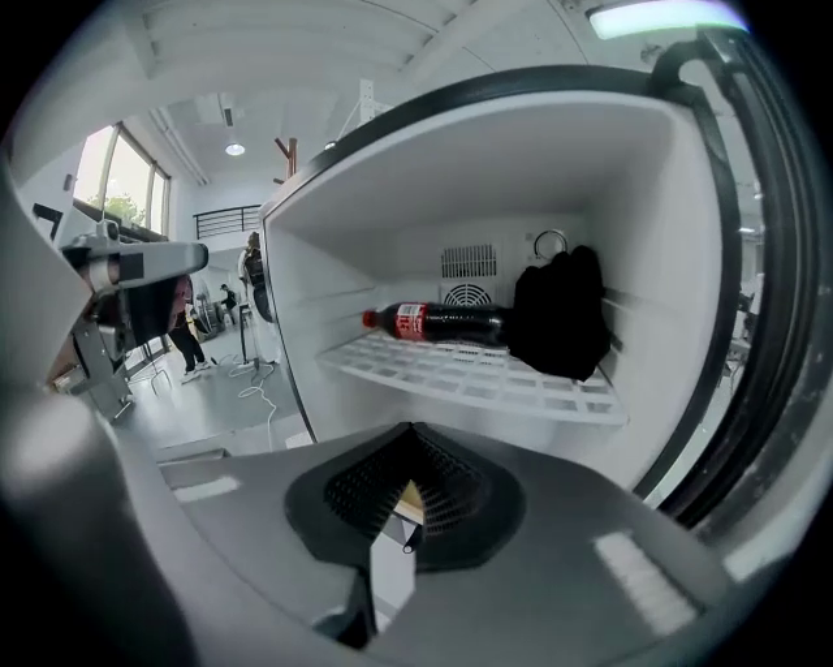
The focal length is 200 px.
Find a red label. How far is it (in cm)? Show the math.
Pixel: (411, 313)
Edge pixels: (409, 338), (412, 303)
Size in pixels = sqrt((412 - 409)**2 + (338 - 303)**2) = 35 px
Actual size ~ 5.1 cm
Distance = focal length * actual size / size in pixels = 200 * 5.1 / 35 = 29.1 cm
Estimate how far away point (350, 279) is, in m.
0.318
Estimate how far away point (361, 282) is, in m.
0.338
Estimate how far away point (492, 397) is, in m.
0.162
